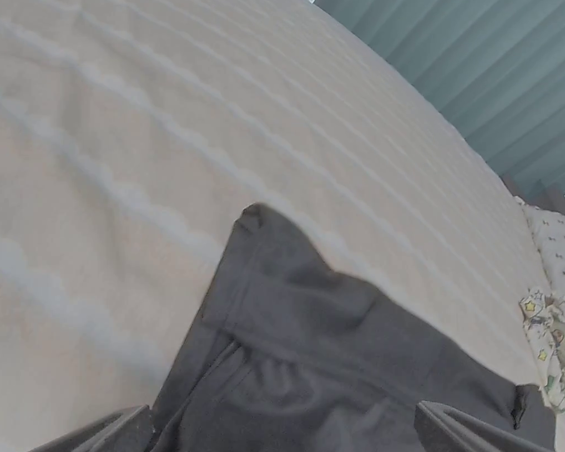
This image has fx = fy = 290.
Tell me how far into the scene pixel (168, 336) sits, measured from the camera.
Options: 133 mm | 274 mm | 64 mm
133 mm
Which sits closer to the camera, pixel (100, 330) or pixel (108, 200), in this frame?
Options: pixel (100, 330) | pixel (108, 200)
pixel (100, 330)
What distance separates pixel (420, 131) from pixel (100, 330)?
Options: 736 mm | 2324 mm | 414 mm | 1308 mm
736 mm
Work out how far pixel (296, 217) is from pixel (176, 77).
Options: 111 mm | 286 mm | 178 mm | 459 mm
178 mm
